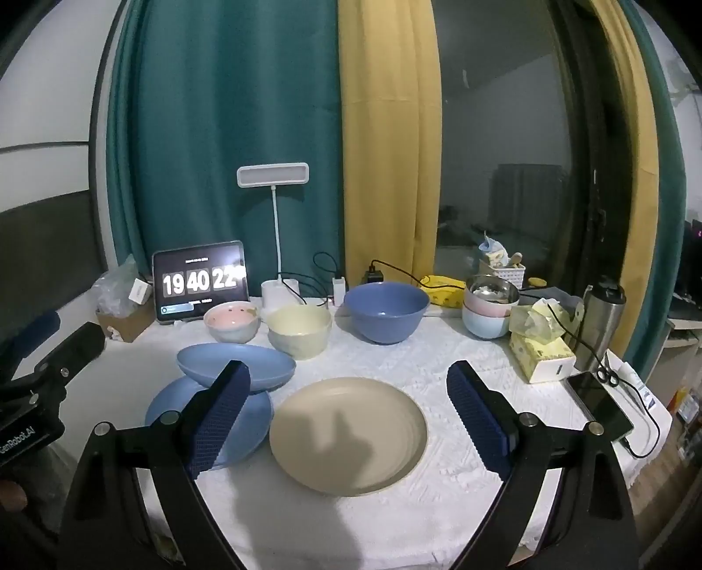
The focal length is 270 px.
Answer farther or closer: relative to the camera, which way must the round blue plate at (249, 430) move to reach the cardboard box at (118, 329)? farther
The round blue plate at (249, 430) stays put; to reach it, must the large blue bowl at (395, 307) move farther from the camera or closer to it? closer
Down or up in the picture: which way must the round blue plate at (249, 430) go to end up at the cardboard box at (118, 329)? up
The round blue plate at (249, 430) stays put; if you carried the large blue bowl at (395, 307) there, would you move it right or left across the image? left
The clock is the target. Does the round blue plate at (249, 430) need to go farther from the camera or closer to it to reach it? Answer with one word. farther
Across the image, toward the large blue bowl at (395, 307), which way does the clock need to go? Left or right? right
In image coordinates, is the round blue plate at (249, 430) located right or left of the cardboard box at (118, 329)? right
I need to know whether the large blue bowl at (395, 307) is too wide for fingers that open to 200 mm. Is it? nope
